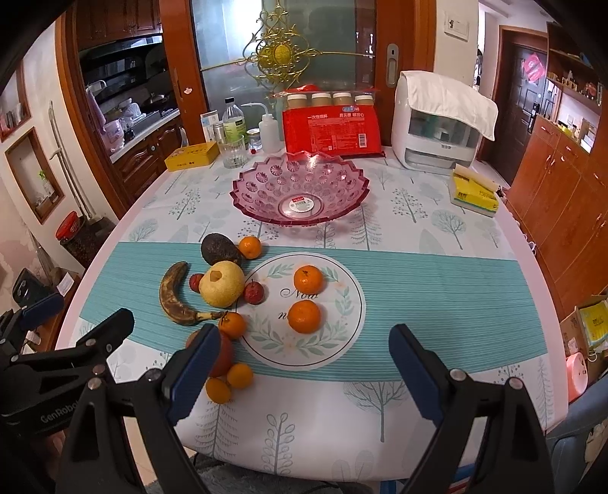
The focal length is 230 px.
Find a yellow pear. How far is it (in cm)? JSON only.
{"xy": [222, 284], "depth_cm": 31.0}
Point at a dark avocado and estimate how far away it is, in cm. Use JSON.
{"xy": [216, 247], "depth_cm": 36.4}
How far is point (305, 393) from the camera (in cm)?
26.5
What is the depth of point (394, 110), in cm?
56.3
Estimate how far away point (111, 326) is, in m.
0.099
